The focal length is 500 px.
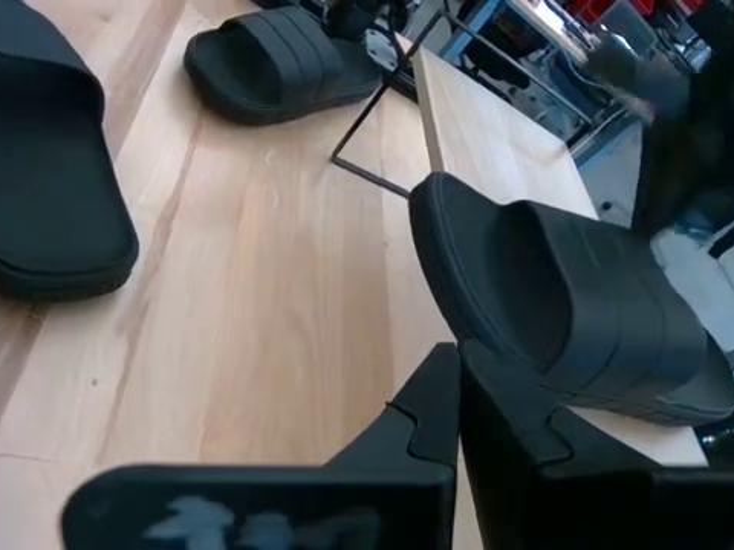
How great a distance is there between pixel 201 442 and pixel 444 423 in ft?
0.831

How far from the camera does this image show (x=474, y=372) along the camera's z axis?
8.5 centimetres

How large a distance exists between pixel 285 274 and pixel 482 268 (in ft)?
0.642

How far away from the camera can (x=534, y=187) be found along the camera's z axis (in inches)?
15.49

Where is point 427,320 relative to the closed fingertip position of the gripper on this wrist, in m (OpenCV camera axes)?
(0.037, 0.023, 0.344)

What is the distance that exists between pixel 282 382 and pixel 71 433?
12.0cm

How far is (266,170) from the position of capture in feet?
1.443

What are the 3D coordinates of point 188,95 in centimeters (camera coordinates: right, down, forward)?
(-15.1, -15.3, 43.5)

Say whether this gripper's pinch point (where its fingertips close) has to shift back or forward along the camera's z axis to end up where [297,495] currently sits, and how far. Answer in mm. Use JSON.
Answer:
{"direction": "back", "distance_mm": 73}

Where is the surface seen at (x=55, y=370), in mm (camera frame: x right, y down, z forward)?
(-159, 49, 266)

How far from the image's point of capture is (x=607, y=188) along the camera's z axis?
11.327 feet

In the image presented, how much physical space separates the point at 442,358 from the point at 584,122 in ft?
10.376

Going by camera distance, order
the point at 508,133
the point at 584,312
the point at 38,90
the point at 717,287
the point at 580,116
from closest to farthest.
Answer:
the point at 584,312 < the point at 38,90 < the point at 508,133 < the point at 580,116 < the point at 717,287

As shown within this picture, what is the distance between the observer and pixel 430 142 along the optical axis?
344mm

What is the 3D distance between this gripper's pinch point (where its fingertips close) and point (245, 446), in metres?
0.226

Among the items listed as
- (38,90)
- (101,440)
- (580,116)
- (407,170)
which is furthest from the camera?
(580,116)

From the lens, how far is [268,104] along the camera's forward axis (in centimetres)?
45.0

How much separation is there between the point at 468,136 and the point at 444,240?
0.585ft

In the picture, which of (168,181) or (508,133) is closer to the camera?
(168,181)

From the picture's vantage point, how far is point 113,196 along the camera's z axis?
1.015ft

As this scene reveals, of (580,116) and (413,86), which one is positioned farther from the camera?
(580,116)

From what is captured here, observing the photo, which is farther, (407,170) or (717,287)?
(717,287)

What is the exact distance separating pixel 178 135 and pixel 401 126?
0.302m

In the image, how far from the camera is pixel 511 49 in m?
2.546

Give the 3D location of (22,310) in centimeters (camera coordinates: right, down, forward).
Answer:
(-18.0, 1.9, 27.3)

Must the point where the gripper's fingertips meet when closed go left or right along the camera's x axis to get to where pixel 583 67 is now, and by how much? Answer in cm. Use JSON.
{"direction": "right", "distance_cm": 10.1}

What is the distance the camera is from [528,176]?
1.302 feet
